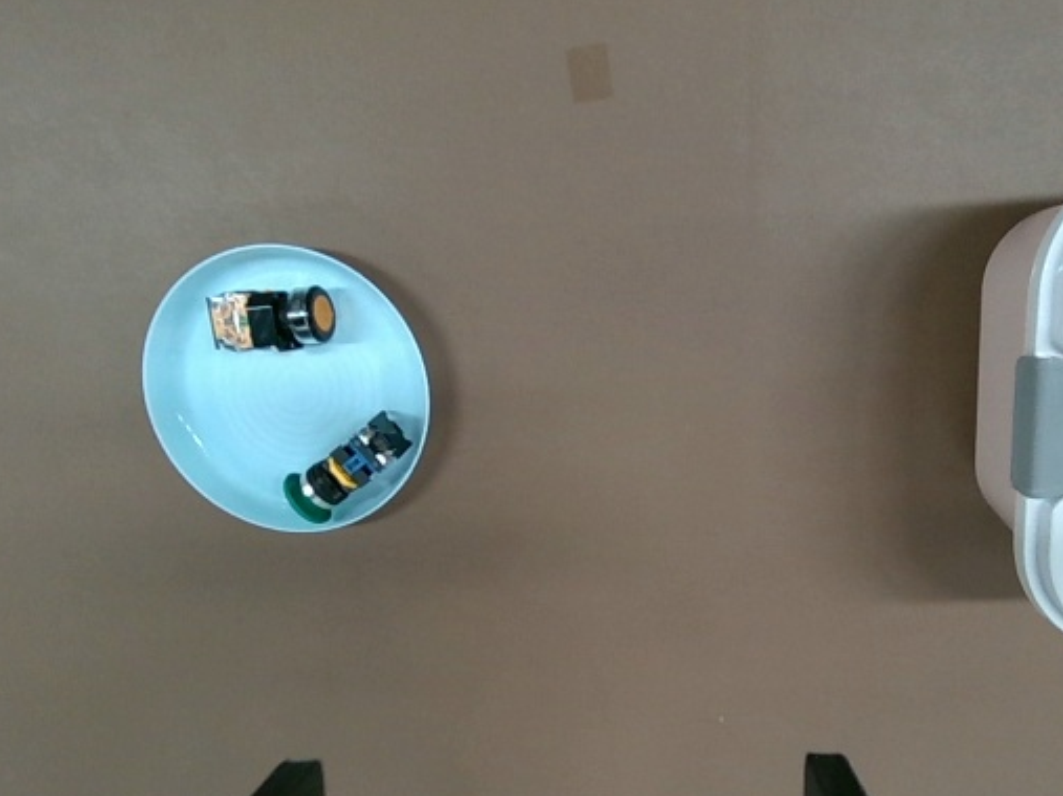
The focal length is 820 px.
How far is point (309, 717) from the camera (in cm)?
59.8
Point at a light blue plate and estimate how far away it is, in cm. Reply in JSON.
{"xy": [244, 419], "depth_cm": 53.5}
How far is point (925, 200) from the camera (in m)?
0.484
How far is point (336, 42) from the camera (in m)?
0.475
